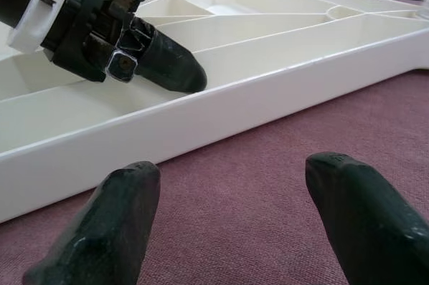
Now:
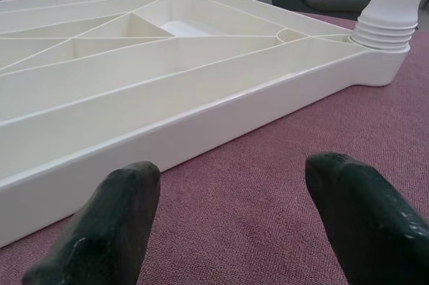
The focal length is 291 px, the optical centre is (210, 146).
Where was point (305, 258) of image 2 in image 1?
hidden
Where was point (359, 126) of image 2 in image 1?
[419, 109]
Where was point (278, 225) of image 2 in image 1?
hidden
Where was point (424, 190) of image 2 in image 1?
out of view
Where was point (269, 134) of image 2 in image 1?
[338, 119]
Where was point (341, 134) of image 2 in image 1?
[404, 117]
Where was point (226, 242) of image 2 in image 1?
hidden
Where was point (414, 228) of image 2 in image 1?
on the gripper
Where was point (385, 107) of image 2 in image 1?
out of view
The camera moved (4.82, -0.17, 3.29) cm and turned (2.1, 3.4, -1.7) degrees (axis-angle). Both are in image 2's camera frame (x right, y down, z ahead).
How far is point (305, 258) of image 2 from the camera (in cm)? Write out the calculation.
Match in image 1: hidden, so can't triangulate
Depth by eye ≈ 13.4 cm
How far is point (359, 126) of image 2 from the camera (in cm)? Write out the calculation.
Match in image 1: (419, 109)
Lens distortion: small
With the camera's turn undone = (419, 109) rotated by (-2.1, -3.4, 1.7) degrees = (394, 127)
Disparity in x = 394 − 359 = 35 px
Pixels from centre = 394 − 210 = 184 px
Depth = (focal length × move right − pixels from centre × move ahead) / disparity = (291 × 4.82 − 184 × 3.29) / 35 = (1402.62 − 605.36) / 35 = 797.26 / 35 = 22.8 cm
